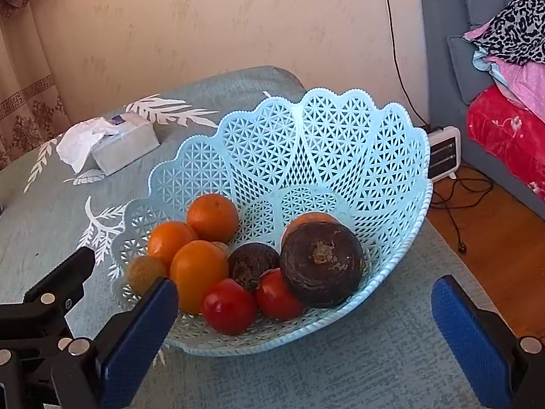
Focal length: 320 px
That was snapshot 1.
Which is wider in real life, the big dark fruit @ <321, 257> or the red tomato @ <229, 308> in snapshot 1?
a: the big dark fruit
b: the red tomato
a: the big dark fruit
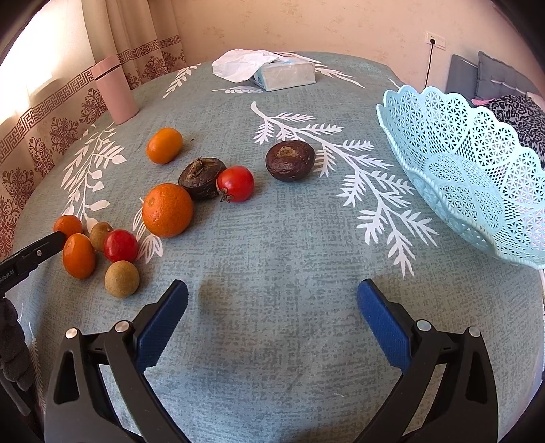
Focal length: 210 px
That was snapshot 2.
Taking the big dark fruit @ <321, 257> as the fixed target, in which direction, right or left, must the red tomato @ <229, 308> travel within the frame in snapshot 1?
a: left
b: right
b: right
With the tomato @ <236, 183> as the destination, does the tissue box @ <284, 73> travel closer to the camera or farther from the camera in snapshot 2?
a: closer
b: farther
a: closer
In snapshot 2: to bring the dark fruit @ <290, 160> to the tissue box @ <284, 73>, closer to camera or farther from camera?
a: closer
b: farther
b: farther
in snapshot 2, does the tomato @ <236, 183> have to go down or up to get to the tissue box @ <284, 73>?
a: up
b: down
a: up
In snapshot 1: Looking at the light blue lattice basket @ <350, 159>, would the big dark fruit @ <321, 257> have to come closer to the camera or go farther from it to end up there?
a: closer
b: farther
b: farther
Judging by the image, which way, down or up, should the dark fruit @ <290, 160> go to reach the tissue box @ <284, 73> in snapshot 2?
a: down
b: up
b: up
